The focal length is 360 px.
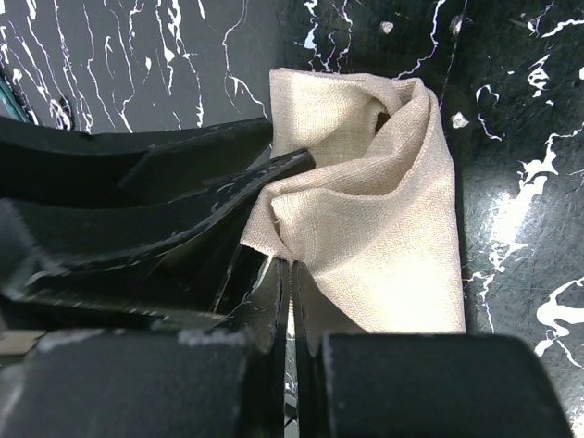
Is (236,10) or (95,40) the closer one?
(236,10)

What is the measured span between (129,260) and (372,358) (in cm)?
7.5

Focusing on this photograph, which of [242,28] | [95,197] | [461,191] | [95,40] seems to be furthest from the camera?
[95,40]

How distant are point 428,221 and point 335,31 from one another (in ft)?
0.304

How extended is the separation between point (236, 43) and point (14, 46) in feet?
0.784

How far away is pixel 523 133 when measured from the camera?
14.0cm

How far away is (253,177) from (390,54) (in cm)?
7.9

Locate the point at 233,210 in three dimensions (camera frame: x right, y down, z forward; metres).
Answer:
(-0.021, -0.003, 0.134)

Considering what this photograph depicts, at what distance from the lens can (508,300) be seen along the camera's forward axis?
174 millimetres

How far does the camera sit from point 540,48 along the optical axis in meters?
0.126

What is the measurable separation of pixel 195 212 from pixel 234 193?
0.70 inches

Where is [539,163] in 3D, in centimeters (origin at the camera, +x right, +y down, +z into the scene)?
(9.8, -2.2, 14.1)

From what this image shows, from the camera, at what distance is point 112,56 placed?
24.5 cm

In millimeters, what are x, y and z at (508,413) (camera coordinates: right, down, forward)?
(18, 16, 29)

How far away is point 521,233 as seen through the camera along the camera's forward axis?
15.7 centimetres

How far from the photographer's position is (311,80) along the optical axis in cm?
14.9

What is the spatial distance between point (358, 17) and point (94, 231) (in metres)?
0.133

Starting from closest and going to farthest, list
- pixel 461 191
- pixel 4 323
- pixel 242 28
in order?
pixel 4 323, pixel 461 191, pixel 242 28

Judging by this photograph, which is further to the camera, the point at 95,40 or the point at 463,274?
the point at 95,40

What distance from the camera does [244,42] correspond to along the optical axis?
18.7cm

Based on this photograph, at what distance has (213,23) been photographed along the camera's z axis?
0.192 metres

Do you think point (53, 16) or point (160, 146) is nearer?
point (160, 146)

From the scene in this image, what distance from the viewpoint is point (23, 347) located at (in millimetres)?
80
